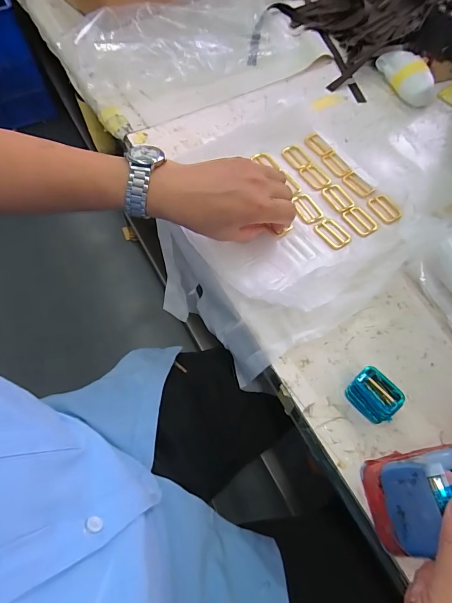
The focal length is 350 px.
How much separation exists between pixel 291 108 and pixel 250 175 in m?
0.225

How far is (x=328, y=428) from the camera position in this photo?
0.342 m

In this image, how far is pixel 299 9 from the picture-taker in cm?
70.4

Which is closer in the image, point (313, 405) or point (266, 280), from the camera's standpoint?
point (313, 405)

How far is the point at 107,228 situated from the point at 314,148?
1.048 m

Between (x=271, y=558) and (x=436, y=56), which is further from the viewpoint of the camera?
(x=436, y=56)

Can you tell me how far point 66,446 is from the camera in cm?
25.2

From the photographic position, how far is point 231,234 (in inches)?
15.93

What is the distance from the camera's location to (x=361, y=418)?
34.6 centimetres

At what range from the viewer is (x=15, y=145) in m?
0.346

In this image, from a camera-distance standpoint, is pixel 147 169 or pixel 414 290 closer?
pixel 147 169

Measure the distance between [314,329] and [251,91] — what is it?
0.448m

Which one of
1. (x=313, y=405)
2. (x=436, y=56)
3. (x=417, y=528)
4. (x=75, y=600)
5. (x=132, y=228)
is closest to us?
(x=75, y=600)

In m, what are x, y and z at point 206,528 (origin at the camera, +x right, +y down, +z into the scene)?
(-0.021, 0.248, 0.384)

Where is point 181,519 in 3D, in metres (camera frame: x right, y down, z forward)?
(-0.045, 0.222, 0.359)

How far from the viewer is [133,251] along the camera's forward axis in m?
1.433

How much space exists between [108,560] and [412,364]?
1.074 feet

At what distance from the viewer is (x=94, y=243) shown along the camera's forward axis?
4.649ft

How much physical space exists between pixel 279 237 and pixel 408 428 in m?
0.253

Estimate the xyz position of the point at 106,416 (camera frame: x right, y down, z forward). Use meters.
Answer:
(-0.138, 0.132, 0.404)

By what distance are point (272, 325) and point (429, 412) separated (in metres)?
0.178

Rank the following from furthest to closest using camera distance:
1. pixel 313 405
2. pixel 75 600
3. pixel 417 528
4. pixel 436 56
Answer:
pixel 436 56
pixel 313 405
pixel 417 528
pixel 75 600

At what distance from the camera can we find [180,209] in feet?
1.202
